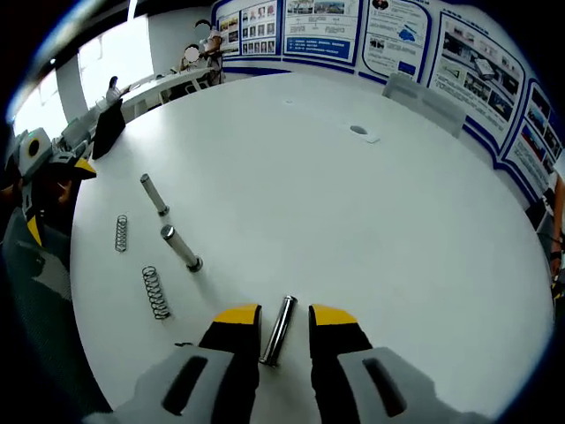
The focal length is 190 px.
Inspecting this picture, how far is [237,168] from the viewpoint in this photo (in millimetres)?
246

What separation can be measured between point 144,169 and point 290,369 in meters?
0.356

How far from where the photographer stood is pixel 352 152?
0.285 meters

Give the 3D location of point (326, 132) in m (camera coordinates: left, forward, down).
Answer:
(-0.077, 0.327, -0.167)

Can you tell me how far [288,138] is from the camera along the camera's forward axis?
302 mm

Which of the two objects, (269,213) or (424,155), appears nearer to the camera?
(269,213)

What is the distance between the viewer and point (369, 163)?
26.8cm

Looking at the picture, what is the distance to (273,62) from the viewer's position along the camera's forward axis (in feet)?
6.966

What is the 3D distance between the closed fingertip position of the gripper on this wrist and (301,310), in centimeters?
2.1

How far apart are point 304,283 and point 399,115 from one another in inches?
25.83

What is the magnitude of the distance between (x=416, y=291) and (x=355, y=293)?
0.235ft

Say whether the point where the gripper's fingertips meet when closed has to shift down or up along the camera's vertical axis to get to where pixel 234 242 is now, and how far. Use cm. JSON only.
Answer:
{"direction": "up", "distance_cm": 3.9}

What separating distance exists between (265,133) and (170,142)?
0.645ft

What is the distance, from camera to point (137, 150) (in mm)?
299

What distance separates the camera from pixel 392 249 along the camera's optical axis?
0.176 metres

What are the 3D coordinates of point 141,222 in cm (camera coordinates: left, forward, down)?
(18.3, 18.5, 0.4)

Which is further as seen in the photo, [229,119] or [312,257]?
[229,119]

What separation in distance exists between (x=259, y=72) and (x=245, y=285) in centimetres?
344.9

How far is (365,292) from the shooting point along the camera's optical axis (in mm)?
148

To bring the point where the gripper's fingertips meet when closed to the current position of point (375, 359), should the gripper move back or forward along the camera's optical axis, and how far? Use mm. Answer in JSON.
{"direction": "back", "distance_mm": 83}

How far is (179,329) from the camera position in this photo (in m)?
0.120

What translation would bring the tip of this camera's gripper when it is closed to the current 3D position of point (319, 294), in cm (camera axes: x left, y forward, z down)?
(-2.4, 2.2, 0.3)

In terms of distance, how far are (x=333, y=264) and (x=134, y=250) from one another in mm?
219

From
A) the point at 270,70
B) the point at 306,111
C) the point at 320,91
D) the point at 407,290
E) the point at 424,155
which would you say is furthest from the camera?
the point at 270,70

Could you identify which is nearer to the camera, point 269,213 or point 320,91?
point 269,213

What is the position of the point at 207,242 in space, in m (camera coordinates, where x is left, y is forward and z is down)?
(0.078, 0.175, 0.024)

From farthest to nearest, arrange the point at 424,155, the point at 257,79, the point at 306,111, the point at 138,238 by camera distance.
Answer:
the point at 257,79
the point at 306,111
the point at 424,155
the point at 138,238
